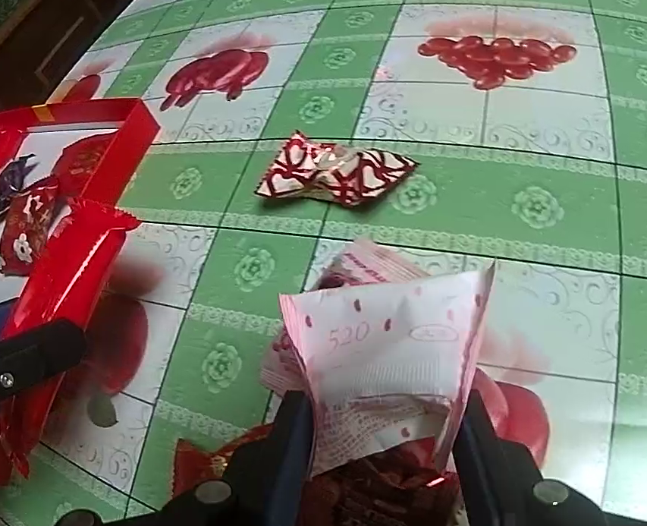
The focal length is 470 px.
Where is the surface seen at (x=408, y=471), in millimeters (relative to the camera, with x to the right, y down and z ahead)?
(28, 71, 146)

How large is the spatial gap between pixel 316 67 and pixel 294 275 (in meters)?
0.148

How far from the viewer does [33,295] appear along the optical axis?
0.551 ft

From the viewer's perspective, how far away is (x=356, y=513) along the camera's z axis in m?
0.140

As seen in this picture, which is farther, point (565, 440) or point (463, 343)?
point (565, 440)

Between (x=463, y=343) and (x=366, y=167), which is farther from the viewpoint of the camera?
(x=366, y=167)

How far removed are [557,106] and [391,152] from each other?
93mm

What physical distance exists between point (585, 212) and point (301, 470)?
0.163m

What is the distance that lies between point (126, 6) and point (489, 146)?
483mm

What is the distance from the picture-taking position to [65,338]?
0.149 m

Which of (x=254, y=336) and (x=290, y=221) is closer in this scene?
(x=254, y=336)

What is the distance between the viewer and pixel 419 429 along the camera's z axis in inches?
4.04

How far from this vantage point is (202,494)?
2.95 inches

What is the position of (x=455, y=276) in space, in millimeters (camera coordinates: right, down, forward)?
(33, 3, 114)

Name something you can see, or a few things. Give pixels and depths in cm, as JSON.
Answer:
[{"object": "pink-white sachet", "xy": [386, 353], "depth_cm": 10.8}]

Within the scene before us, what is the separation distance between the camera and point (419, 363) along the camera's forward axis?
0.103 m

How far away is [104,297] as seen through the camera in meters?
0.245

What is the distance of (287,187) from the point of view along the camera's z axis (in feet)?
0.701
